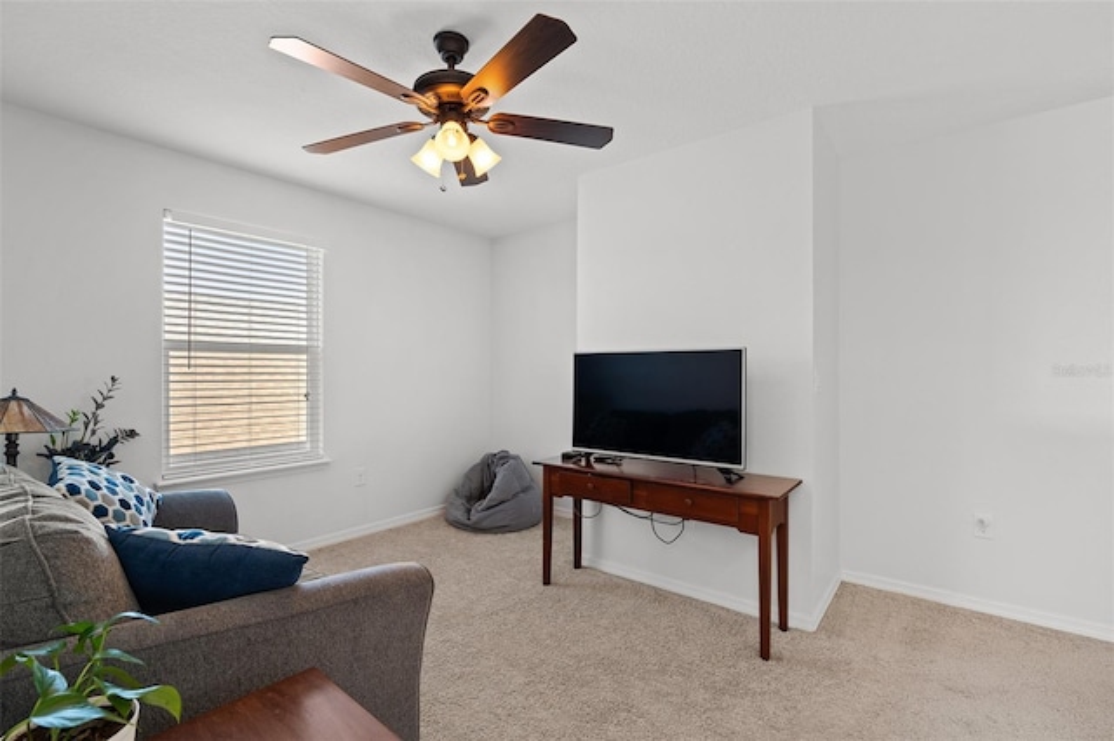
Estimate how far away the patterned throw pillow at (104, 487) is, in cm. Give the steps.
Endpoints: (49, 475), (157, 511)
Physical size ≈ 40.6 cm
Size in the image = √((157 − 49)² + (511 − 475)²) = 114 px
Focal length ≈ 550 px
Depth = focal length × physical size ÷ size in the image = 550 × 40.6 ÷ 114 = 195.9 cm
